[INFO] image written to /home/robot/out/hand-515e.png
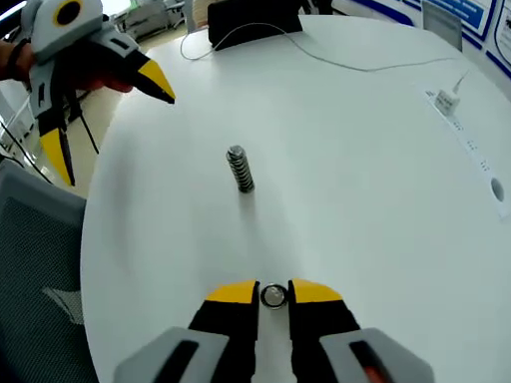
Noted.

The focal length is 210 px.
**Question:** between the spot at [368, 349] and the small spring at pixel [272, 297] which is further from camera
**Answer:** The small spring at pixel [272, 297].

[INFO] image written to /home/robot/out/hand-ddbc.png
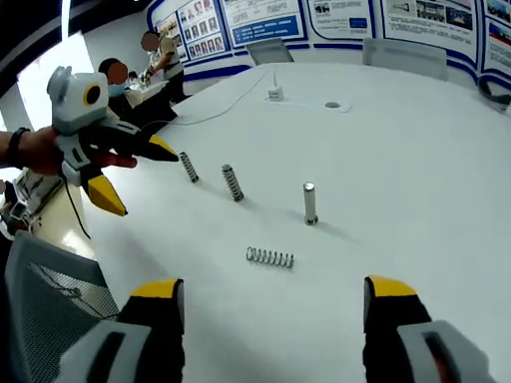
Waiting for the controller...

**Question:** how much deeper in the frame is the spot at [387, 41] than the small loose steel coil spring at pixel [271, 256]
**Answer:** 412 millimetres.

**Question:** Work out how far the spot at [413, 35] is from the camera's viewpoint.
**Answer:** 1055 millimetres.

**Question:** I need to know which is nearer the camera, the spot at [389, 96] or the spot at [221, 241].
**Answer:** The spot at [221, 241].

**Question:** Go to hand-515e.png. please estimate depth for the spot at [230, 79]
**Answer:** 314 millimetres.

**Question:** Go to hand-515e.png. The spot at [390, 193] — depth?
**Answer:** 185 millimetres.

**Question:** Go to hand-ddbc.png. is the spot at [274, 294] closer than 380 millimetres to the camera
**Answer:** Yes.

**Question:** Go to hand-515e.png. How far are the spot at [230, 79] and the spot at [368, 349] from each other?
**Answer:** 367 millimetres.

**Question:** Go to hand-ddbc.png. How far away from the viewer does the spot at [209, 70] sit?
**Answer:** 3038 millimetres.

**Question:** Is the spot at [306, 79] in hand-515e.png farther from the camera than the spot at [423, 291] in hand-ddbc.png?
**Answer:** Yes.

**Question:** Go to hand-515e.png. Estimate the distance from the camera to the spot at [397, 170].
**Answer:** 196 millimetres.

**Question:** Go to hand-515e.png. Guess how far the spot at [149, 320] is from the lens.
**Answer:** 156 millimetres.

